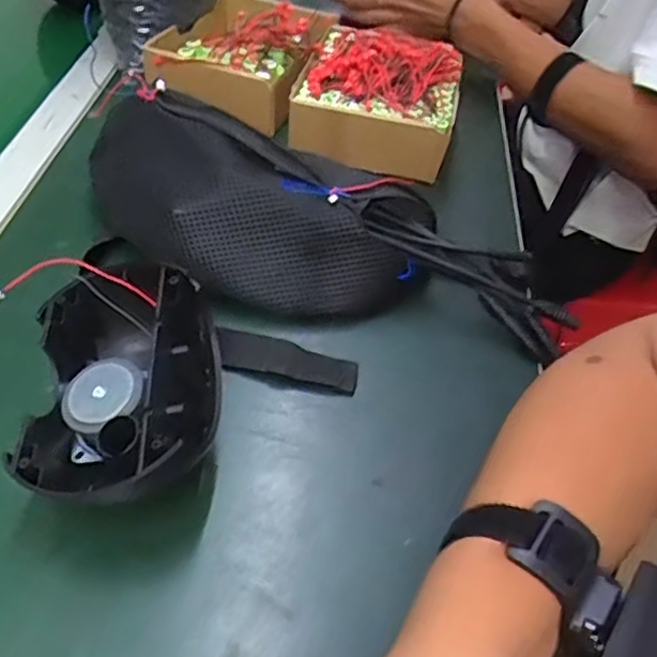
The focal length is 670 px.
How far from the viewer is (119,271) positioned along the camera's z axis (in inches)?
14.94

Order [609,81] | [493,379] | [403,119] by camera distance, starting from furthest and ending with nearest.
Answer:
[609,81] > [403,119] > [493,379]

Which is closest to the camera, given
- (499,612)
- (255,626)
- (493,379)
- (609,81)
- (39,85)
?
(499,612)

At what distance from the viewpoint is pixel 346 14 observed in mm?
739

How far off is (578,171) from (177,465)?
670 millimetres

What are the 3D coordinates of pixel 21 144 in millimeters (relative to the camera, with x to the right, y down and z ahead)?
(-265, -159, 581)

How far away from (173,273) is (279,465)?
12.5 cm

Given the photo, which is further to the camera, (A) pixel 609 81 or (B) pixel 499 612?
(A) pixel 609 81

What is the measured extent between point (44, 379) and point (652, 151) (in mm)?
531

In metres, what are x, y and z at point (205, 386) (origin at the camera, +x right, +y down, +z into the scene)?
(-0.069, 0.033, 0.381)

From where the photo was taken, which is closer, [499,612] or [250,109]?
[499,612]

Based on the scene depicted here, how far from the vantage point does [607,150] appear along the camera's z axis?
2.082ft

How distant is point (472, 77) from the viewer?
0.701m

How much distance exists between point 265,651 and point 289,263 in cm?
24.4

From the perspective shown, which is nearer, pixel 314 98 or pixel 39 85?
pixel 314 98

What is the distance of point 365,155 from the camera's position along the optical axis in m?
0.585

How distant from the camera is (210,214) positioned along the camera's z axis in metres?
0.456

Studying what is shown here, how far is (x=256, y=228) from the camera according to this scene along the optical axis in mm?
459

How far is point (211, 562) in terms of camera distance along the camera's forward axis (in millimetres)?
345

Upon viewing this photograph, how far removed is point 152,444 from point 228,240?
0.186 m

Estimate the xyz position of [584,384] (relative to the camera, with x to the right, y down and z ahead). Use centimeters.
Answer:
(13.9, 3.0, 36.4)

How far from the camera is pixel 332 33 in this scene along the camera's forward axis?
24.69 inches

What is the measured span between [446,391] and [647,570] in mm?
162
